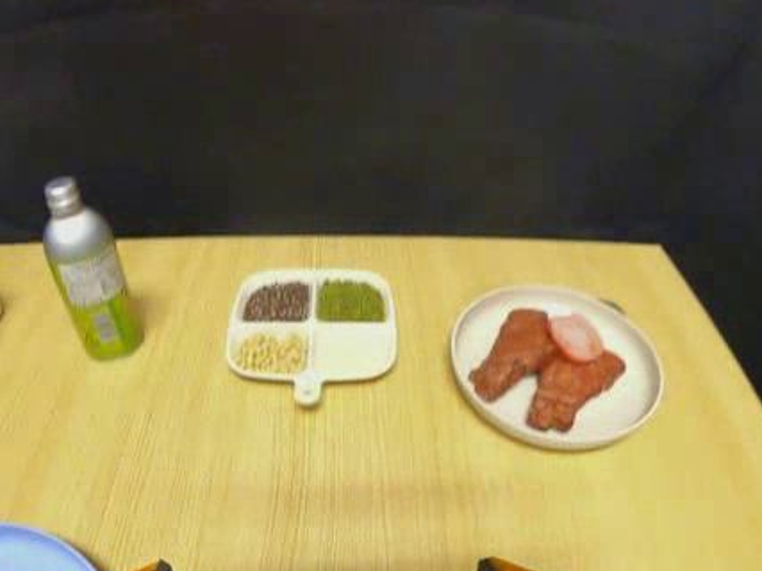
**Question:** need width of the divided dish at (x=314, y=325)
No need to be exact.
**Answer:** About 16 centimetres, judging by the image.

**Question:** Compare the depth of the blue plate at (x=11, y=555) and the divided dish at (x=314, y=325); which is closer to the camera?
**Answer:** The nearer one is the blue plate.

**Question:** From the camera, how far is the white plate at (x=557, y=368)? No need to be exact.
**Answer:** Somewhere near 48 centimetres.

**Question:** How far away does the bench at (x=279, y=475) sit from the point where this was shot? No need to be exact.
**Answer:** About 44 centimetres from the camera.

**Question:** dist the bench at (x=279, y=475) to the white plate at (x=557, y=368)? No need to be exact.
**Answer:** Looks like 26 centimetres.

